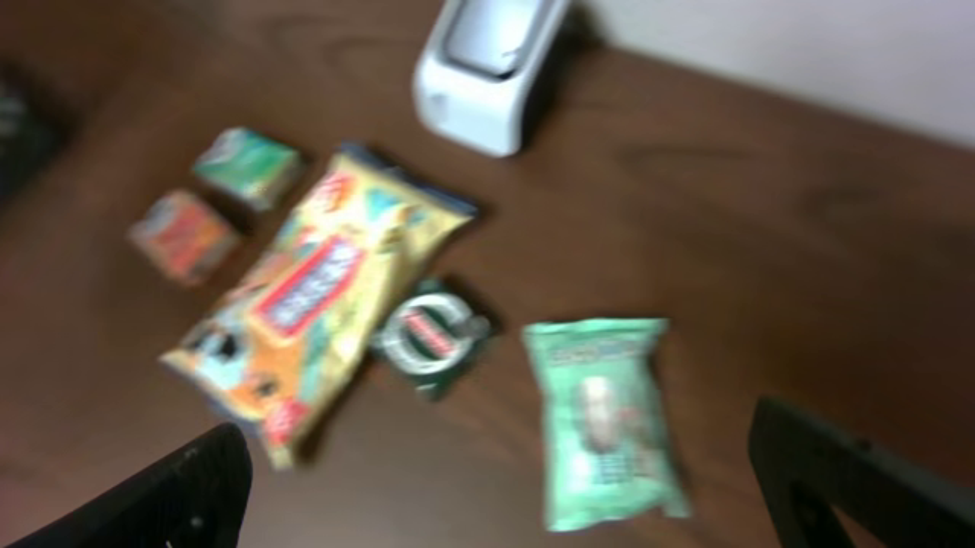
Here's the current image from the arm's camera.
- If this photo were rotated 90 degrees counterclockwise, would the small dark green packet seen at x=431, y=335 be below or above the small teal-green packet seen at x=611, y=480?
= below
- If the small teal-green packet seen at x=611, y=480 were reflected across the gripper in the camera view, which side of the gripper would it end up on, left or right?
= left
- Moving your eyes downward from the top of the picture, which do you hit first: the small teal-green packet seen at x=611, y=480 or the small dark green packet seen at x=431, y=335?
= the small dark green packet
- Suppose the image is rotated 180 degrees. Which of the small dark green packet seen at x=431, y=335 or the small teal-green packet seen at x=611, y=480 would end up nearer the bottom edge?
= the small dark green packet
